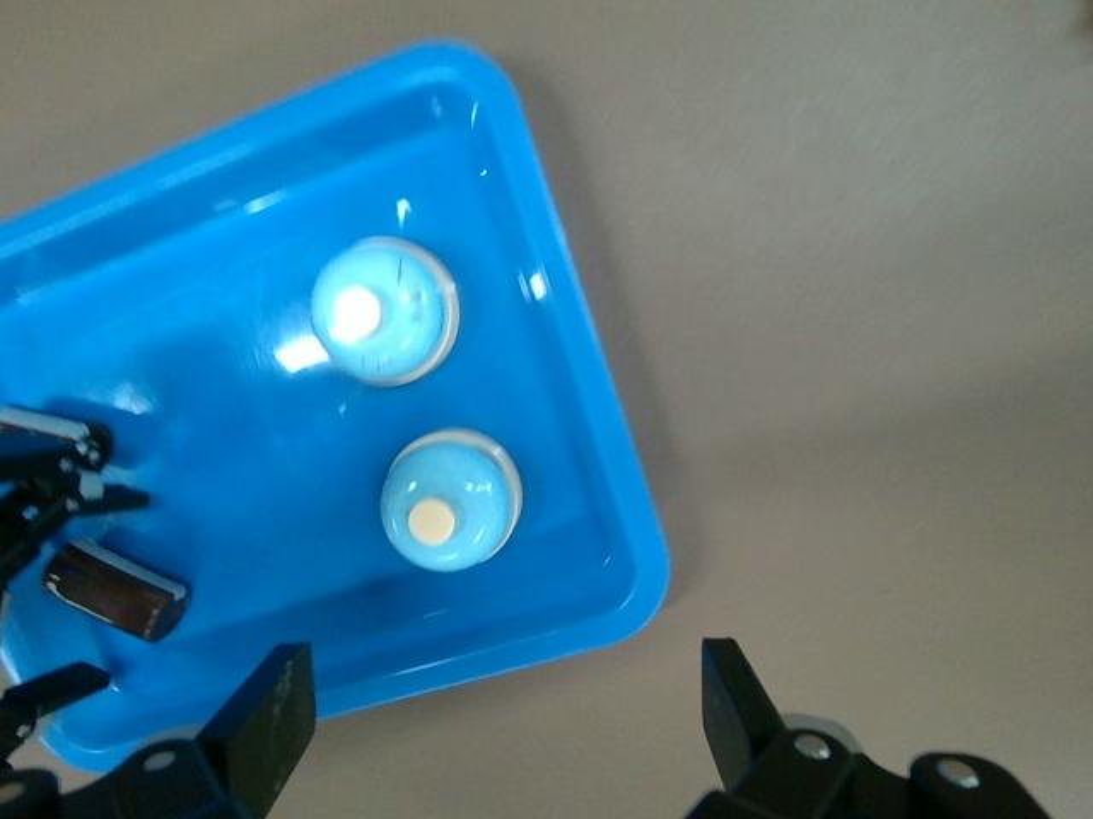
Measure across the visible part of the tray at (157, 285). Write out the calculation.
Actual size ≈ 26.4 cm
Edges: (184, 146), (368, 705)
Size in pixels = √((368 − 184)² + (705 − 146)²) = 589 px
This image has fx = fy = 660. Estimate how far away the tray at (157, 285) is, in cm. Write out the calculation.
Depth = focal length × actual size ÷ size in pixels = 660 × 26.4 ÷ 589 = 29.6 cm
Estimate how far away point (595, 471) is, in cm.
30.5
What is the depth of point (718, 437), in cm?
30.3
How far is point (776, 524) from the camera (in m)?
0.31
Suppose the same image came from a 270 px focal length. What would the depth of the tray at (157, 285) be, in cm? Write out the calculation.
Depth = focal length × actual size ÷ size in pixels = 270 × 26.4 ÷ 589 = 12.1 cm
